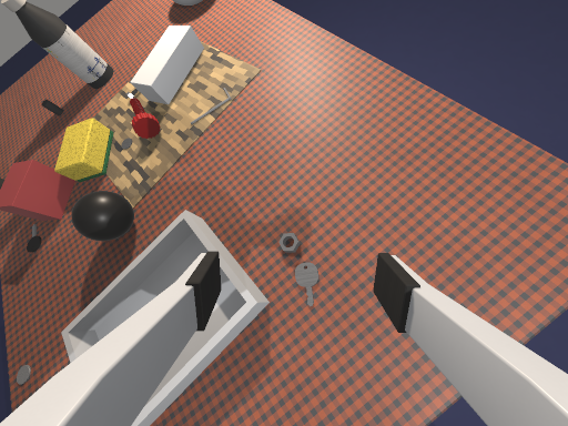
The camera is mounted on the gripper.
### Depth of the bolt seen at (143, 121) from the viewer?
0.368 m

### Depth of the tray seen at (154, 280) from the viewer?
0.302 m

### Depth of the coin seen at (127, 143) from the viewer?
0.408 m

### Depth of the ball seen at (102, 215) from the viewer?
0.292 m

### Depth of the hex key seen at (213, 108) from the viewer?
0.374 m

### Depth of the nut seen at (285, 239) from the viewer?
0.268 m

